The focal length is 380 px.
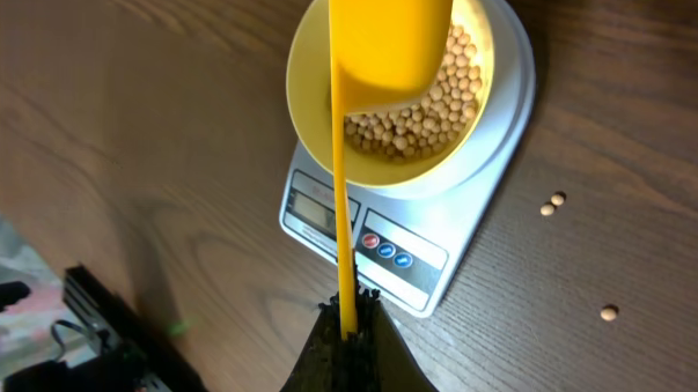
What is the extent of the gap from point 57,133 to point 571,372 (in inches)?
27.87

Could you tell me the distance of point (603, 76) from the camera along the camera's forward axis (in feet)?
0.712

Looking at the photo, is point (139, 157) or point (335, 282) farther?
point (139, 157)

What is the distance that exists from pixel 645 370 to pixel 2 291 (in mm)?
367

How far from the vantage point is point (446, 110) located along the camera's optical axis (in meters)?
0.218

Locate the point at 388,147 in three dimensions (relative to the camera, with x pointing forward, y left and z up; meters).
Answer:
(0.235, -0.024, 0.030)

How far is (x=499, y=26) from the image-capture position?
0.207 metres

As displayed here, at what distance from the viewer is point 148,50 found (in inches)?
16.88

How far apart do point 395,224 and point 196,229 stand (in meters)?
0.254

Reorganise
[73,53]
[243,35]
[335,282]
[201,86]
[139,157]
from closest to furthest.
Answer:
[335,282]
[243,35]
[201,86]
[139,157]
[73,53]

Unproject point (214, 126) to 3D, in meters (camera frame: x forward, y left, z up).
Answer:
(0.386, 0.139, 0.072)

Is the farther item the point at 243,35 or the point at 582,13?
the point at 243,35

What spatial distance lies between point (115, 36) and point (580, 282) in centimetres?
55.2

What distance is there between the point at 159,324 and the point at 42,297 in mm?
704

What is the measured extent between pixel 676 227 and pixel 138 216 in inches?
20.61

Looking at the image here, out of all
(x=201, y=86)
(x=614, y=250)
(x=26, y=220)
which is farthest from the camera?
(x=26, y=220)

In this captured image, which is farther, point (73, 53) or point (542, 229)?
point (73, 53)

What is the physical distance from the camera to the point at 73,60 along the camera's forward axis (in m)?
0.518

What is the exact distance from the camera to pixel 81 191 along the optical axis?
0.545 meters

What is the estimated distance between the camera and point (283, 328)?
1.204 ft

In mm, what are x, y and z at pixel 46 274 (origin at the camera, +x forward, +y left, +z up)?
(911, 752, -196)

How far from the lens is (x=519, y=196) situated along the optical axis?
0.246 metres

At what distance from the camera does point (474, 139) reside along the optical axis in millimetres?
221
